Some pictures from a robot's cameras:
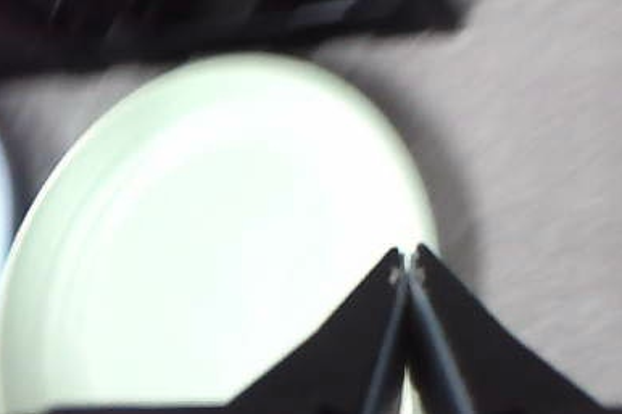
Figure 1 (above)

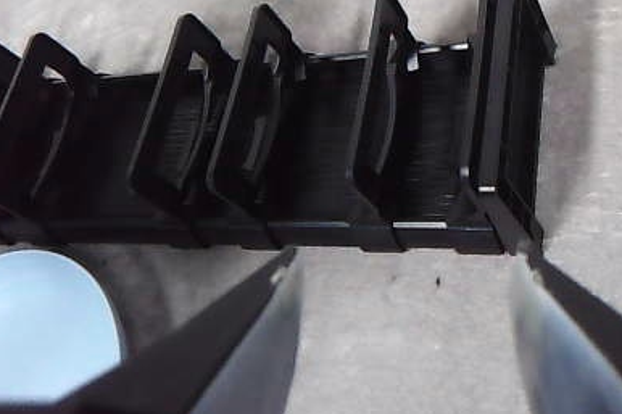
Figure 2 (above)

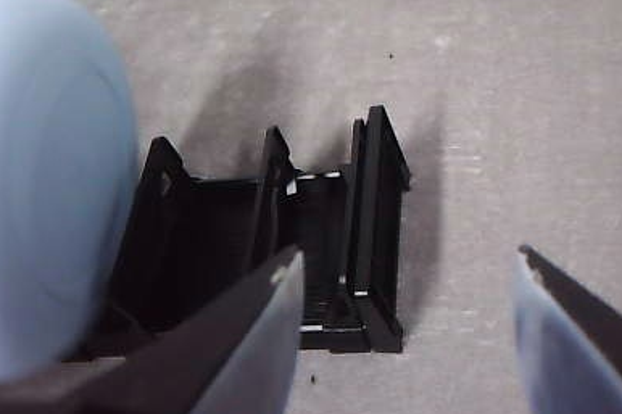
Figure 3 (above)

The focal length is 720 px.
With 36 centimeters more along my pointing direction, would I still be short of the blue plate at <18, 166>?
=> No.
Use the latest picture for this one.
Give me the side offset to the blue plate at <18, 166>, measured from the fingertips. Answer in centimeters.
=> Lining my fingers up with the blue plate at <18, 166> takes a sideways move of 16.3 centimeters to the left.
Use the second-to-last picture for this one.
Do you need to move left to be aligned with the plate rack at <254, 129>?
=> Yes.
